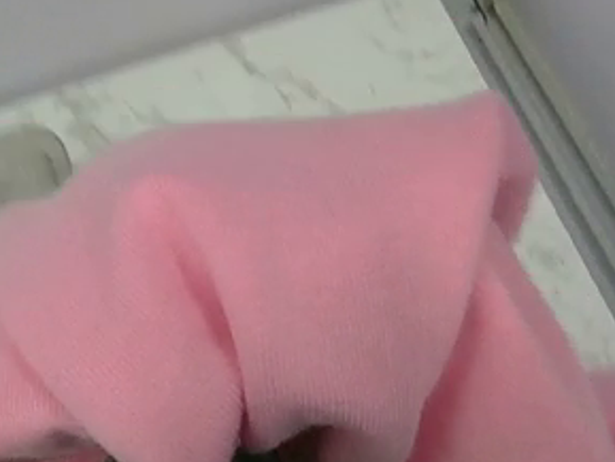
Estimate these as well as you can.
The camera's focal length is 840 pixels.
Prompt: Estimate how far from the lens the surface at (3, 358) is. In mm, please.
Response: Depth: 108 mm.

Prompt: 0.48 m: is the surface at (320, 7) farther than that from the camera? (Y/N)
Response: Y

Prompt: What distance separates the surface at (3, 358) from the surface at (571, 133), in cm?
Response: Straight line: 68.7 cm.

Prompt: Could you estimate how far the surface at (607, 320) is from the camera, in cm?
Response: That's 61.9 cm.

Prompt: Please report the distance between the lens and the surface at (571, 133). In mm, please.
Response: 736 mm from the camera.

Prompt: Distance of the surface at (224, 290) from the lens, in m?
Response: The surface at (224, 290) sits about 0.102 m away.

